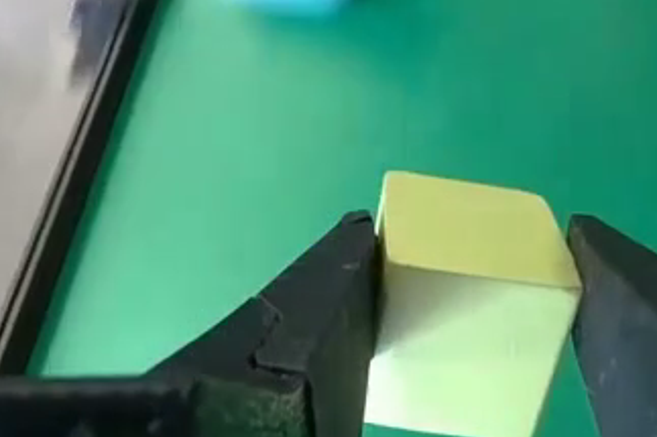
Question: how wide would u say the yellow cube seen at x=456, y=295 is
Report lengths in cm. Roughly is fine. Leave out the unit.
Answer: 3

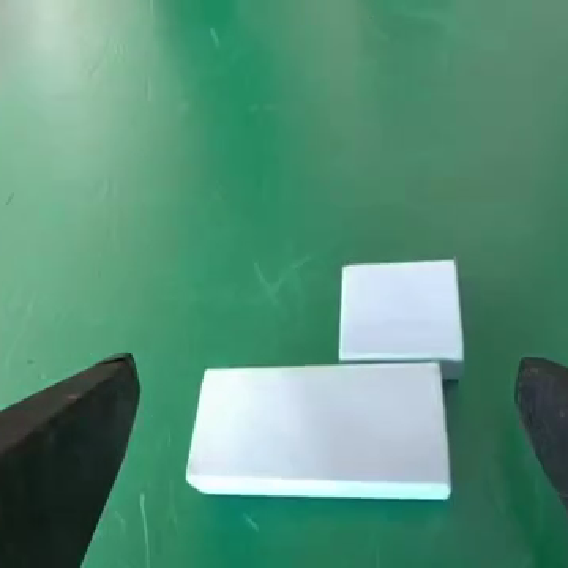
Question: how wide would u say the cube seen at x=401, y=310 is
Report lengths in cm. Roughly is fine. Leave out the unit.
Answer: 3

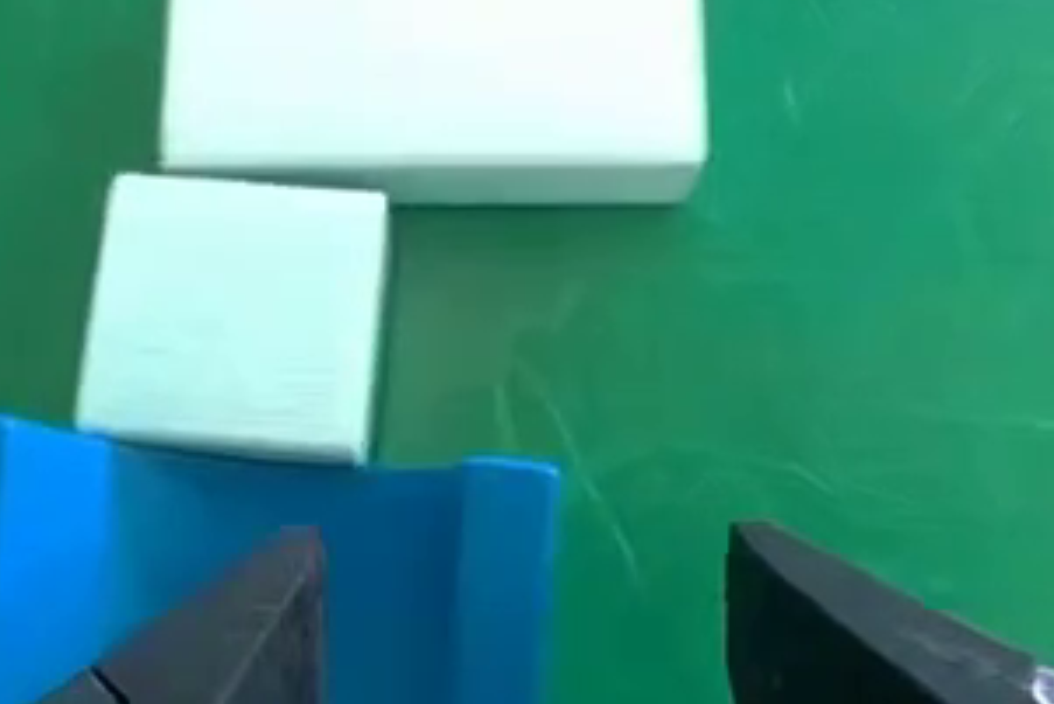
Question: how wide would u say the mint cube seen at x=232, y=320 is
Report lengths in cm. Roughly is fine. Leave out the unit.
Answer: 3

